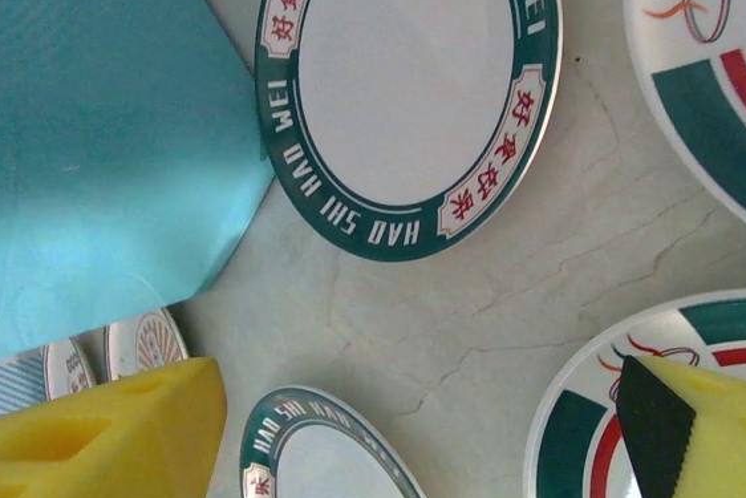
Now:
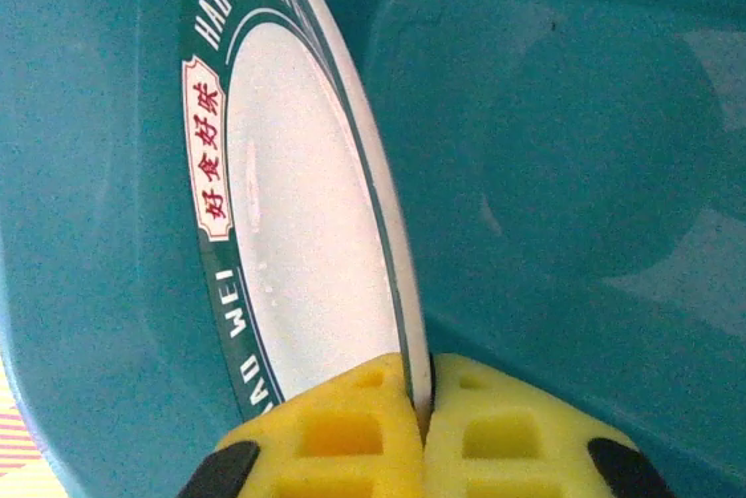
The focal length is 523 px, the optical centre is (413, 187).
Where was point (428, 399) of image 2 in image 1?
on the gripper
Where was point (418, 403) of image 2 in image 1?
on the gripper
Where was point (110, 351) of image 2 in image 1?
out of view
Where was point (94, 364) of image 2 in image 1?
out of view
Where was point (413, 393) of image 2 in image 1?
on the gripper
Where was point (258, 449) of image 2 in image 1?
on the gripper
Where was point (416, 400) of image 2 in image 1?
on the gripper
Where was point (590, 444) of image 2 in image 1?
on the gripper
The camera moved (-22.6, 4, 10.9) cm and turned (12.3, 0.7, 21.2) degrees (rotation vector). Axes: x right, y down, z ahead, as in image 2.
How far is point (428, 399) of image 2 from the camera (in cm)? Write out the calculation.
Same point in image 1: it moves with the camera, so can't triangulate
Depth by eye ~ 7.4 cm
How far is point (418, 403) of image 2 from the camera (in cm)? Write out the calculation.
Same point in image 1: it moves with the camera, so can't triangulate
Depth by eye ~ 7.3 cm
